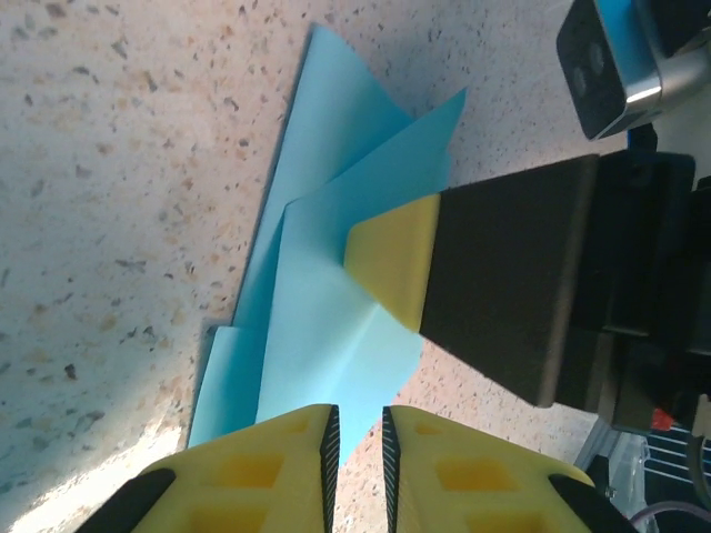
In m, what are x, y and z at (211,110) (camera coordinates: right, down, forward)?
(-0.038, -0.041, 0.114)

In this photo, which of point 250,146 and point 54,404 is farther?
point 250,146

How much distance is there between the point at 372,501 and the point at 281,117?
0.146 metres

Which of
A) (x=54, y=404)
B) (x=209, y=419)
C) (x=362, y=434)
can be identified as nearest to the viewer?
(x=54, y=404)

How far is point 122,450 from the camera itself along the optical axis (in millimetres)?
101

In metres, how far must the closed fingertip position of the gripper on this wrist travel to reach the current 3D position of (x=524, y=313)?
0.045

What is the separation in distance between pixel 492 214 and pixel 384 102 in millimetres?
85

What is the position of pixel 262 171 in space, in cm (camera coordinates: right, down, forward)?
(-2.7, -2.8, 12.7)

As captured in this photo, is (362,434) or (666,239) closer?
(666,239)

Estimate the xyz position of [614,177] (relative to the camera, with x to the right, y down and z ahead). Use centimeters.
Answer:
(6.2, -2.1, 10.2)

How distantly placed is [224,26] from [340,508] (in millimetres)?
161

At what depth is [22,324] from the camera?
0.086 metres

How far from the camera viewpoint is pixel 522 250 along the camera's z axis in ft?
0.326

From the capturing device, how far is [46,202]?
3.47 inches

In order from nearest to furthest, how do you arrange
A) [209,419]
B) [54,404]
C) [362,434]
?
[54,404] < [209,419] < [362,434]

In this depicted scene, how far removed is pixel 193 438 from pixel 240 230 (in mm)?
57

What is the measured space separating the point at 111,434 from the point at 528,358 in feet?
0.320

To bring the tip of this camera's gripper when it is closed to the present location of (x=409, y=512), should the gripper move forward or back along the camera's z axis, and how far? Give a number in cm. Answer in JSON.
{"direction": "back", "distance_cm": 3.3}

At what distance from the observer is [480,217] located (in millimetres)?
103

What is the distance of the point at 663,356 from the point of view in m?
0.102

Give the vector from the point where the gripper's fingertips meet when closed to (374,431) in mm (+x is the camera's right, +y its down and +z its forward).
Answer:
(6, 31, 76)

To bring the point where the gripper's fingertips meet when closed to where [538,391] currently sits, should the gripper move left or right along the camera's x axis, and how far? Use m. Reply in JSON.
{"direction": "right", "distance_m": 0.040}

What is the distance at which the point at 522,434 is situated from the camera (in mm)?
281

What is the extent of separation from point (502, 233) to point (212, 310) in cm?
7.7

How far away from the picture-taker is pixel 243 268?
0.123 meters

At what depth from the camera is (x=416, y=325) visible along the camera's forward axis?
0.110 metres

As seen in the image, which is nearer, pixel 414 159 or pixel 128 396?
pixel 128 396
